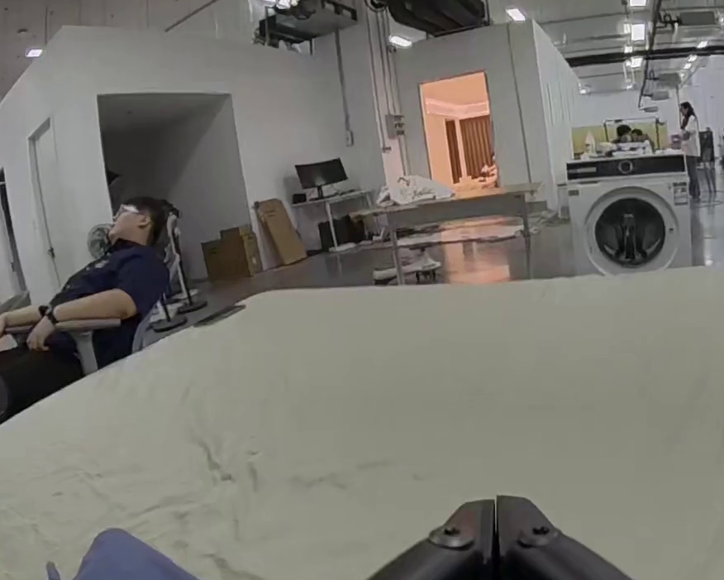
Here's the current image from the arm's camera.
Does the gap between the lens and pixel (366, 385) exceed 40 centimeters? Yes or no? yes
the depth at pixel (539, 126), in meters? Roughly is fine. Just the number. 6.43
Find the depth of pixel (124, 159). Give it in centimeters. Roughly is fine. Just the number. 693
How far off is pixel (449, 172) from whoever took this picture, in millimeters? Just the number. 7595
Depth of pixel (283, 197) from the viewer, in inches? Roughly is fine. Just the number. 255
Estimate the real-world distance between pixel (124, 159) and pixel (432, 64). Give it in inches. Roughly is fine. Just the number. 201
